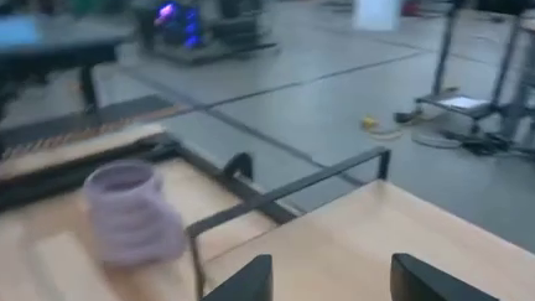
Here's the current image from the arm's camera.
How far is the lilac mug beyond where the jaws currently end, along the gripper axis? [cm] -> about 31.9 centimeters
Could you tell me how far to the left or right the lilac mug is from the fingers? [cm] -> left by 18.9 centimeters
